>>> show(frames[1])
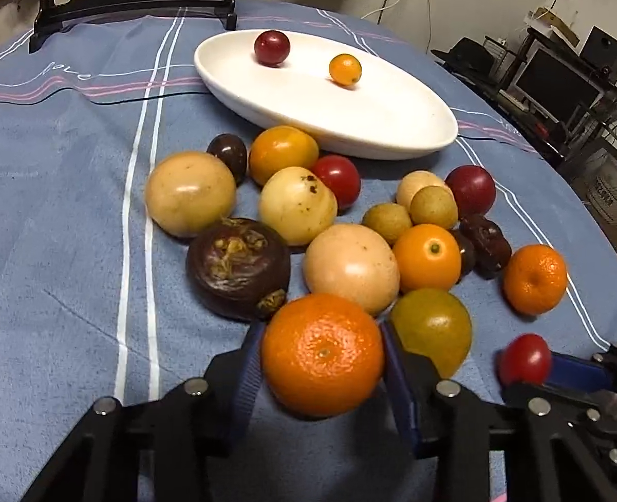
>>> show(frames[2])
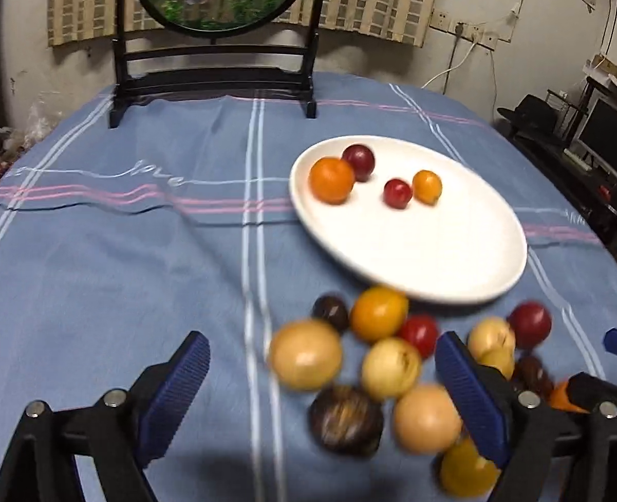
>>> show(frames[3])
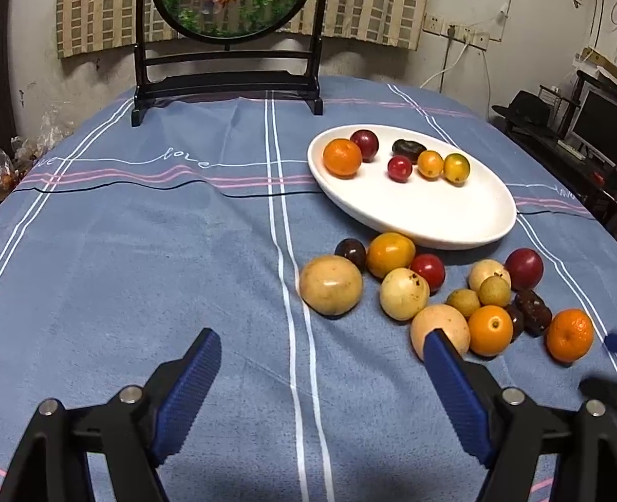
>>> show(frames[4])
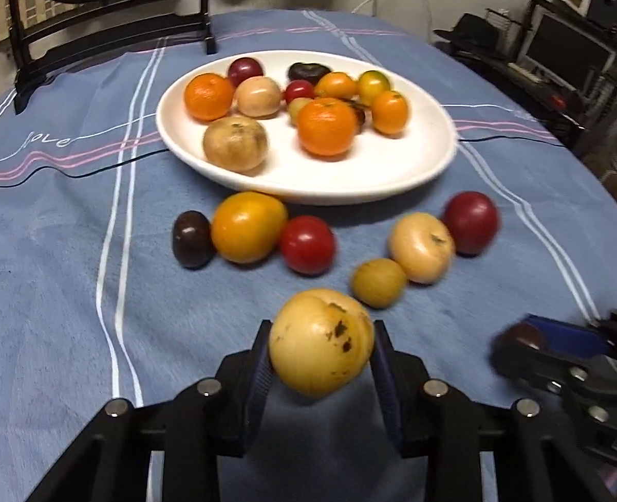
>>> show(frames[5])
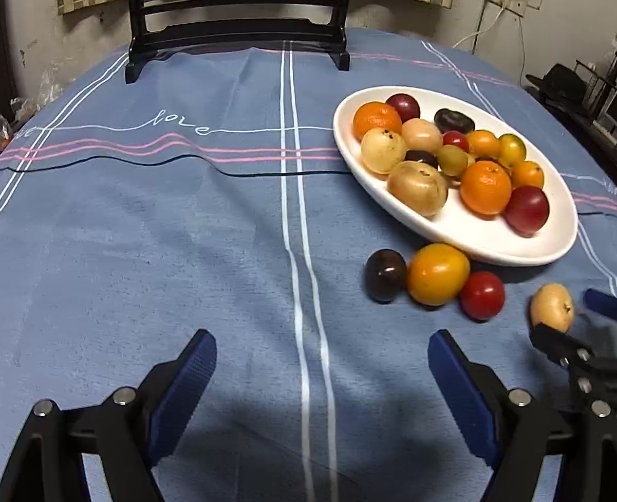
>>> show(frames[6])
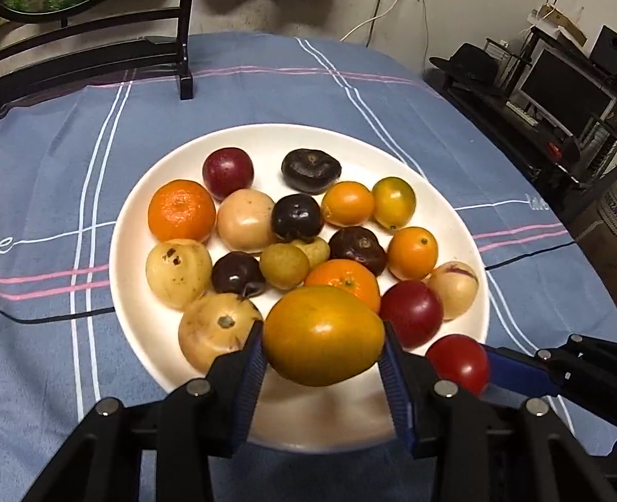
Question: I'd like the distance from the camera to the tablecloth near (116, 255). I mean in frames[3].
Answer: 24.2 centimeters

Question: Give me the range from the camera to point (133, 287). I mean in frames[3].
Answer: 22.1 centimeters

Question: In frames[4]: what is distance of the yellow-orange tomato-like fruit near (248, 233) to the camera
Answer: 15.6 centimeters

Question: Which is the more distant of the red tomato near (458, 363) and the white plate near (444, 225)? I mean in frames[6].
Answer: the white plate

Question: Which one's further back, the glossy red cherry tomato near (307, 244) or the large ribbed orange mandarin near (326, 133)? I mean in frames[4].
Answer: the large ribbed orange mandarin

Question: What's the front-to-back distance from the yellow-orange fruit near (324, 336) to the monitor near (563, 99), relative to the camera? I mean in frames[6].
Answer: 80.8 centimeters

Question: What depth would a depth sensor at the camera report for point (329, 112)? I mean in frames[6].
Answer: 35.2 centimeters

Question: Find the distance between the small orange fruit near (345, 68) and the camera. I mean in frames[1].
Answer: 28.6 centimeters

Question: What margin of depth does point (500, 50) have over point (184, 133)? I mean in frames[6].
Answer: 69.1 centimeters

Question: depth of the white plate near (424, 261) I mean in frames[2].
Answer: 27.6 centimeters

